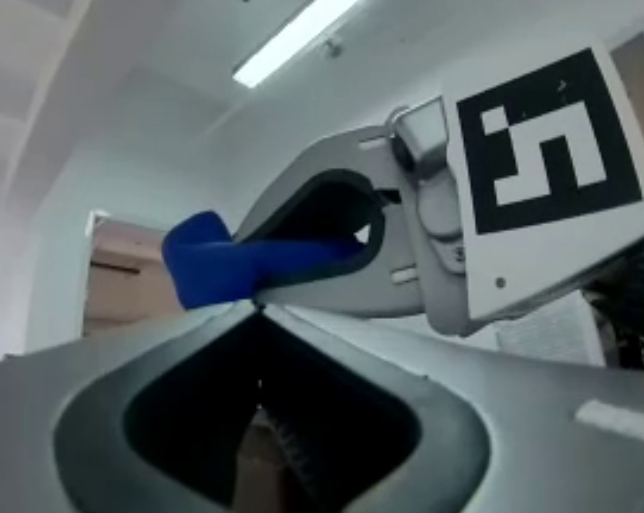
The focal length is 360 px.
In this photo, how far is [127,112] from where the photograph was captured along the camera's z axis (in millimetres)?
2725

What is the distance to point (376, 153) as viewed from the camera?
0.560ft

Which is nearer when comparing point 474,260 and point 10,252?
point 474,260

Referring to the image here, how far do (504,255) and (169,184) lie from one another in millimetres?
3298

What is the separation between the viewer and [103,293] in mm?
3591

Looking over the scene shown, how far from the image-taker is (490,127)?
111 mm

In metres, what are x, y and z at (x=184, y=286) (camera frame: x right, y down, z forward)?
(-0.071, 0.018, 0.184)

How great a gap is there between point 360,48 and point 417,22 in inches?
21.18

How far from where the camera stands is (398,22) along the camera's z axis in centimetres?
249.4

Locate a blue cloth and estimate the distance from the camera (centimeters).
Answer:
(193,257), 18.1 centimeters

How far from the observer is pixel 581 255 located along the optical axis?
95 millimetres

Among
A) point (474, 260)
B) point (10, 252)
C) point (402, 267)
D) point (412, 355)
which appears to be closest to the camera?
point (412, 355)

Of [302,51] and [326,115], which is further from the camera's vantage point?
[326,115]

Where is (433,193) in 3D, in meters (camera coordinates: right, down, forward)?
(0.045, -0.023, 0.142)

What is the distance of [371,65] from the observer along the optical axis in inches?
103.90

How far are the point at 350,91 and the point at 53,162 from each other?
7.440 ft

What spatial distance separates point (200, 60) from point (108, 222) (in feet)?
5.481

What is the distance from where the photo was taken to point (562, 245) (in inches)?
3.87
